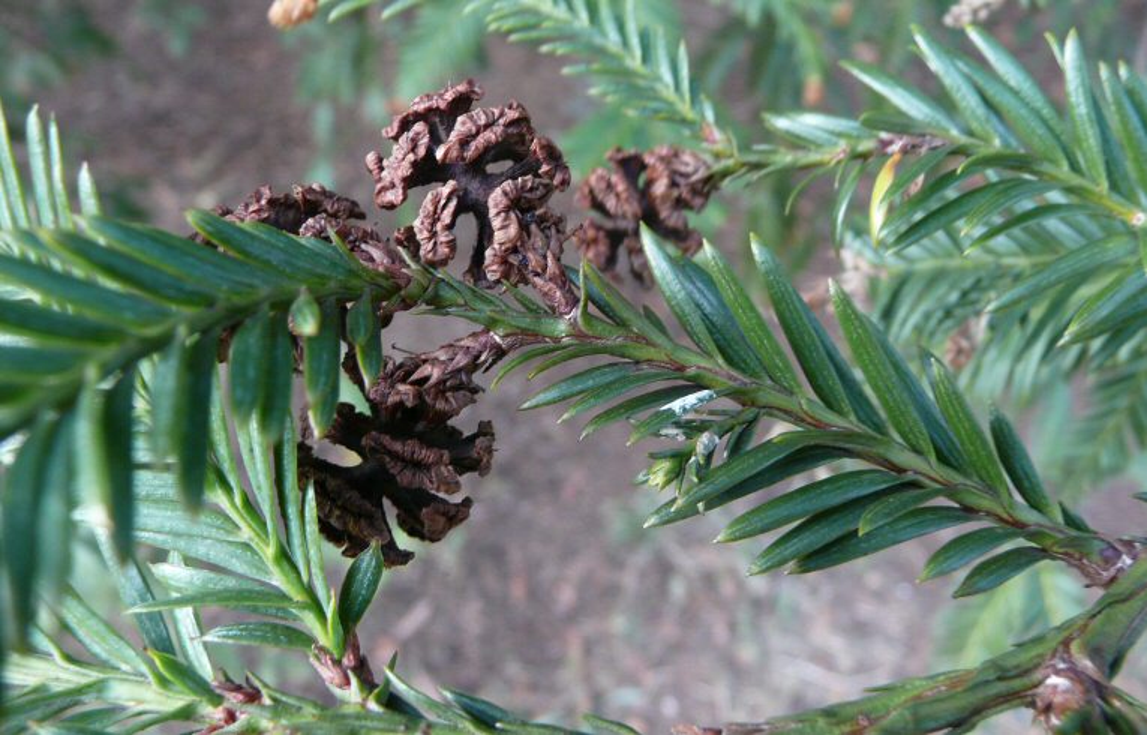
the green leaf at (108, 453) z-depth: 10.6 cm
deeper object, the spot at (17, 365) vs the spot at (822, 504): the spot at (822, 504)
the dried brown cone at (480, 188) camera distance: 15.1 cm
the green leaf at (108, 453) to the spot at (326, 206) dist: 4.9 cm
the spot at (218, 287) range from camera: 12.3 cm
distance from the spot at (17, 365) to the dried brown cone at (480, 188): 5.8 cm
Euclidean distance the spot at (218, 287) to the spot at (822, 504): 6.6 cm
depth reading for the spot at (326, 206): 14.8 cm
